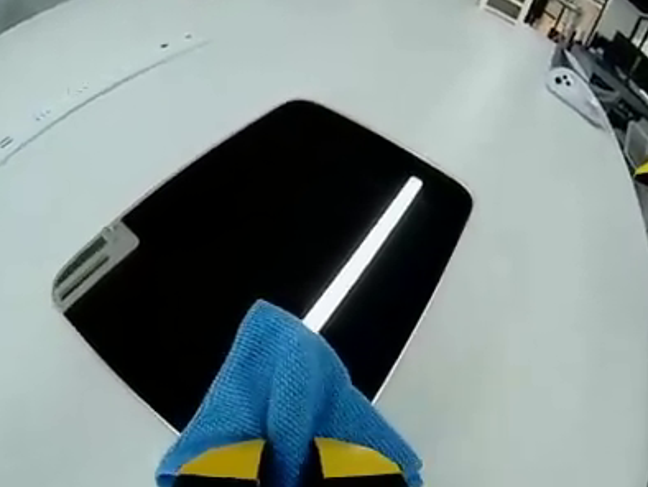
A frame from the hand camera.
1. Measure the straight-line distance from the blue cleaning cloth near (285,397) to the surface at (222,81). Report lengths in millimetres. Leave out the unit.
271
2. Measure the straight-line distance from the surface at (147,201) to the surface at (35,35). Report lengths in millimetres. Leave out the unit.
571
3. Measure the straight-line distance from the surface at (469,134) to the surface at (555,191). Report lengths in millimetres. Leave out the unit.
105
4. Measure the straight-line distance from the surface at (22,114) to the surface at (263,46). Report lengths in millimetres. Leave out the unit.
263
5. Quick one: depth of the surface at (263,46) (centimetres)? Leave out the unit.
33.8
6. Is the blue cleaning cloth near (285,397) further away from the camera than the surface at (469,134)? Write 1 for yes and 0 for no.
0
